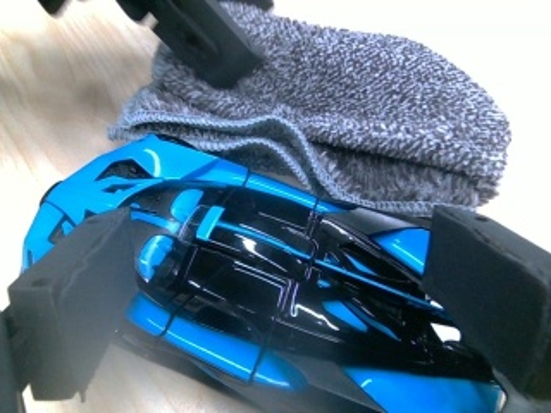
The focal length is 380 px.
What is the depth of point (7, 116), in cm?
17.6
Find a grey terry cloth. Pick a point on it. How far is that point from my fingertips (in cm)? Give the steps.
Where the fingertips would meet: pixel (275, 227), depth ≈ 11.2 cm
Grey terry cloth: pixel (357, 116), depth ≈ 12.6 cm
Forward = object depth - fingertip depth = 12.6 - 11.2 = 1.4 cm
Right of the fingertips ≈ 2.9 cm
Down from the fingertips ≈ -3.7 cm
Total distance = √(forward² + right² + down²) = √(1.4² + 2.9² + (-3.7)²) = 4.9 cm
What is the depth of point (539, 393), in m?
0.063
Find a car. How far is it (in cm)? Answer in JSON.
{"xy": [274, 272], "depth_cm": 10.0}
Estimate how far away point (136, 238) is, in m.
0.109
